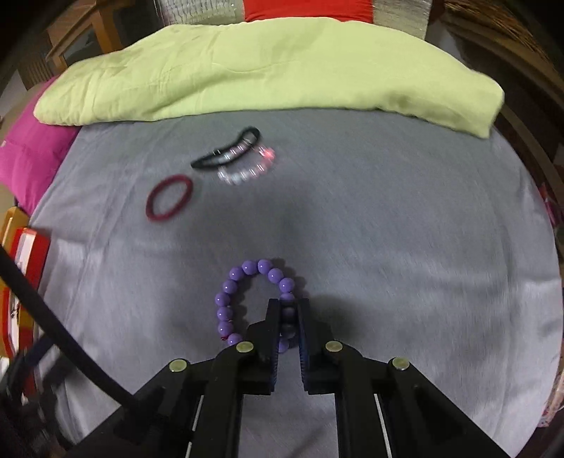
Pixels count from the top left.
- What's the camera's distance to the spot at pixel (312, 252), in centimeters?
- approx. 14.6 cm
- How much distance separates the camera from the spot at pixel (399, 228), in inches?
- approx. 5.9 in
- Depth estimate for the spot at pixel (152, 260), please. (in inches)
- approx. 6.0 in
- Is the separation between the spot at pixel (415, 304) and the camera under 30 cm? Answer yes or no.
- yes
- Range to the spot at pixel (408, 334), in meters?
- approx. 0.120 m
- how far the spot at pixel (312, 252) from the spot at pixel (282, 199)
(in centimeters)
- approx. 4.9 cm
